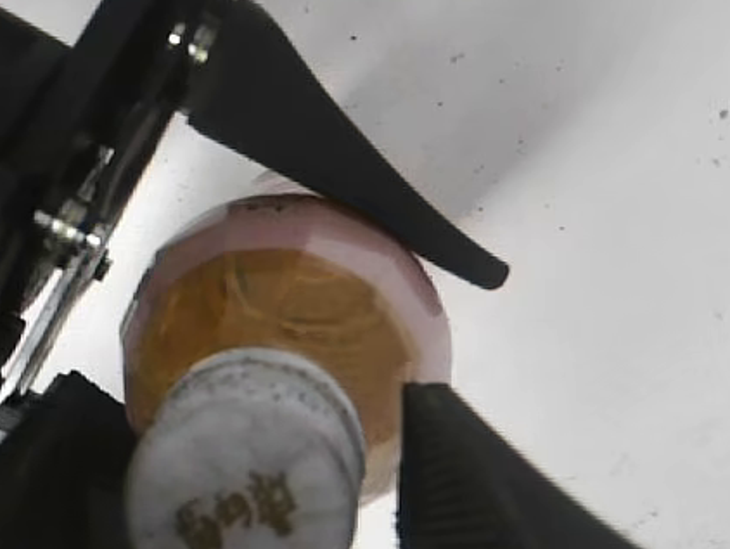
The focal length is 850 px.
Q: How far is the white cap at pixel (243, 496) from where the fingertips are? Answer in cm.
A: 2.3 cm
